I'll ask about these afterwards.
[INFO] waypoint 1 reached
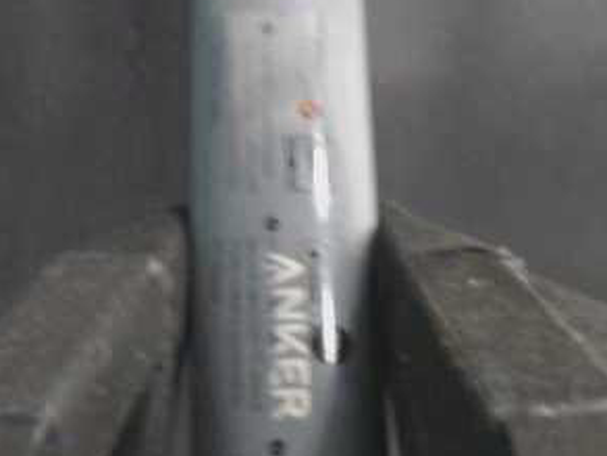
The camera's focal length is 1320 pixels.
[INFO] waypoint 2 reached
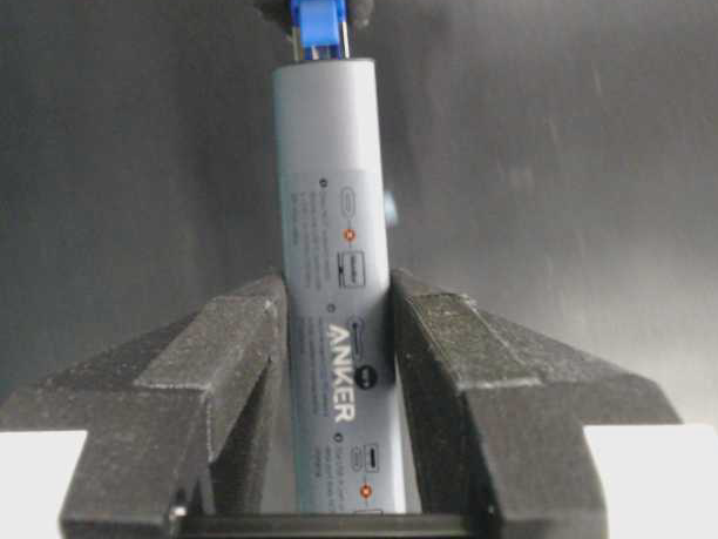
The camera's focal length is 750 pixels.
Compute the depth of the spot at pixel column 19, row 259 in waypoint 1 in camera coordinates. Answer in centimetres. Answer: 24.3
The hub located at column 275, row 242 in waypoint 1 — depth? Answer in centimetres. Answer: 14.7
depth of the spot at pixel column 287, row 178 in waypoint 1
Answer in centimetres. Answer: 14.9
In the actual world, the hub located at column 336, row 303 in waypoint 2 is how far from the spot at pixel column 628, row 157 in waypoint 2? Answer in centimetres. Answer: 10.7
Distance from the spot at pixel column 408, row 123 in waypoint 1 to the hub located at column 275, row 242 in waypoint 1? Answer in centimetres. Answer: 10.8
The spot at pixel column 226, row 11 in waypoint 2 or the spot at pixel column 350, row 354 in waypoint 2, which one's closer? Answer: spot at pixel column 350, row 354 in waypoint 2
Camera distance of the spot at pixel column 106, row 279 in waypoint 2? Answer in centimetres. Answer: 21.5
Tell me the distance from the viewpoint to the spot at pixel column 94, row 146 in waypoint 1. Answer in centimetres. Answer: 24.3
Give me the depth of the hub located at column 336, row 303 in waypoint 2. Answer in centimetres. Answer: 14.7
